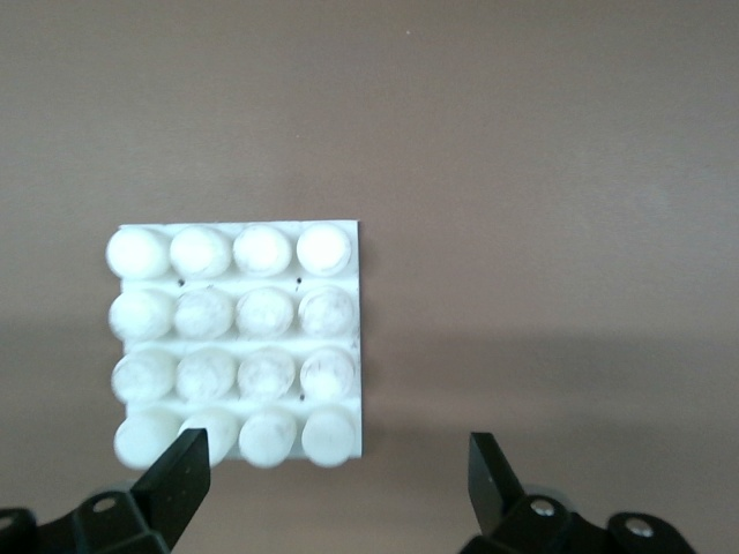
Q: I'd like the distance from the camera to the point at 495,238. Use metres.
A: 0.243 metres
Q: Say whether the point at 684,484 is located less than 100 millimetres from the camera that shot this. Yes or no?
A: no
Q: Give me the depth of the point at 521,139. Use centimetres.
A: 24.1 centimetres
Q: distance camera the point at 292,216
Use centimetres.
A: 24.4 centimetres
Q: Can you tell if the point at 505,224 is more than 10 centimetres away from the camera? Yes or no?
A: yes
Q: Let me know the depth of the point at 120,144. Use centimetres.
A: 24.3 centimetres
